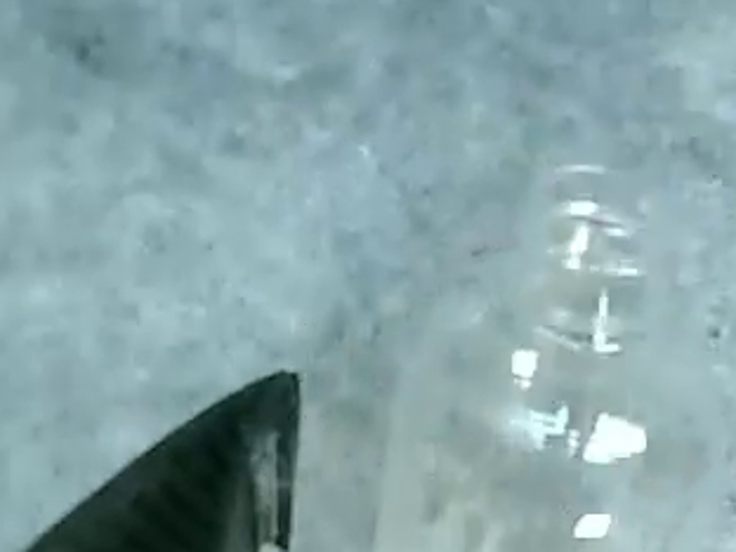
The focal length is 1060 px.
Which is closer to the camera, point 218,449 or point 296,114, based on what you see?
point 218,449

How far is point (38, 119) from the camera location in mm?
142

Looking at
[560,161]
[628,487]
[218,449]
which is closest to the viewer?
[218,449]

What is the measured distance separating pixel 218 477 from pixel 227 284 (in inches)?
1.96

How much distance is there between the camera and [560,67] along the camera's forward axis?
131mm

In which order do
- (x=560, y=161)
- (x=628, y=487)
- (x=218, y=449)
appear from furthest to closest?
1. (x=628, y=487)
2. (x=560, y=161)
3. (x=218, y=449)

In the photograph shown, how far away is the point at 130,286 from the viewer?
154 millimetres

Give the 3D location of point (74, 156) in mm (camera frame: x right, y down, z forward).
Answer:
(-40, -16, 144)

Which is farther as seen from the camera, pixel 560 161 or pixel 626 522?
pixel 626 522

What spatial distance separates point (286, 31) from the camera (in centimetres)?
13.2

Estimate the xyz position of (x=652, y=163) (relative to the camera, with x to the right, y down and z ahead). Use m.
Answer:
(0.037, -0.015, 0.136)

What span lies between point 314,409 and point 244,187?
0.04 m

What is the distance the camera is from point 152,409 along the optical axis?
16.4cm

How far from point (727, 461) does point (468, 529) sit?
40mm

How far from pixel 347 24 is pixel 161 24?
2.4 cm

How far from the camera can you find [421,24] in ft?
0.43

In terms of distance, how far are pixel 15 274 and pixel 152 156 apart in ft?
0.10

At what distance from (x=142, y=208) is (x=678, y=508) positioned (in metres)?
0.09

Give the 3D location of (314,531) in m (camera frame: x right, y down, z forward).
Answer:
(-0.008, 0.040, 0.172)

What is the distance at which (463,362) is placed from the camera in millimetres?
152

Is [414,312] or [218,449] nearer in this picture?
[218,449]

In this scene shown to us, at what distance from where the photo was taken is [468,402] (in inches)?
6.08

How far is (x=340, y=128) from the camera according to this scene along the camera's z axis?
138 mm
